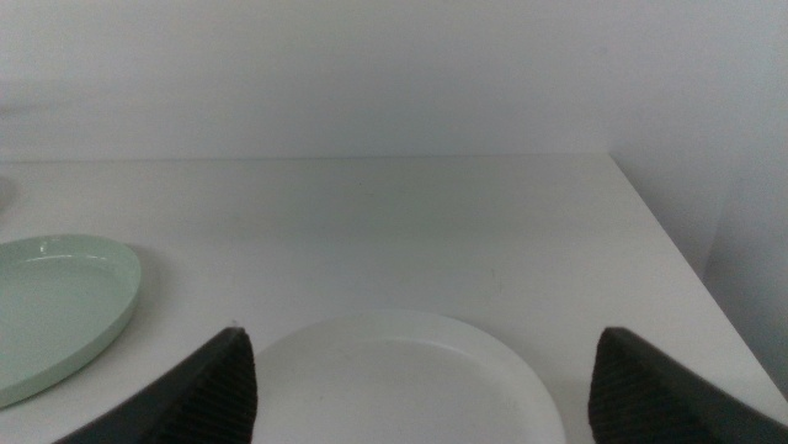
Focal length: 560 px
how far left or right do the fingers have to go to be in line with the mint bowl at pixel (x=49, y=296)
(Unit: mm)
263 mm left
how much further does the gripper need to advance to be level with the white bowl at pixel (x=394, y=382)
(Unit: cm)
17 cm
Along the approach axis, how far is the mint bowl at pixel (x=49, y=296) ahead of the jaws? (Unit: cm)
27 cm
